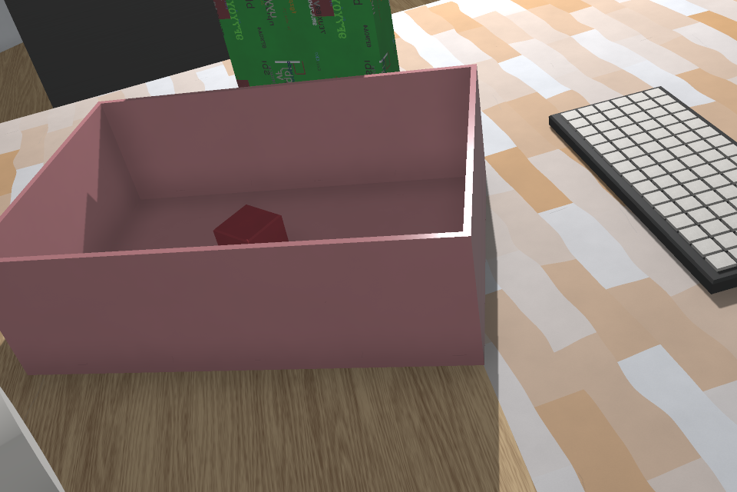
Give me the range from the camera to the keyboard @ x=665, y=174. -> 69.4 cm
Give me the direct distance from the keyboard @ x=665, y=174 to point x=247, y=353. -> 40.5 cm
Need depth of point x=284, y=93 from the camera. -> 73.6 cm
How far from the camera would you say point x=236, y=304 is? -> 56.0 cm
How far does point x=60, y=448 lie from the point of view of this shot? -> 57.0 cm
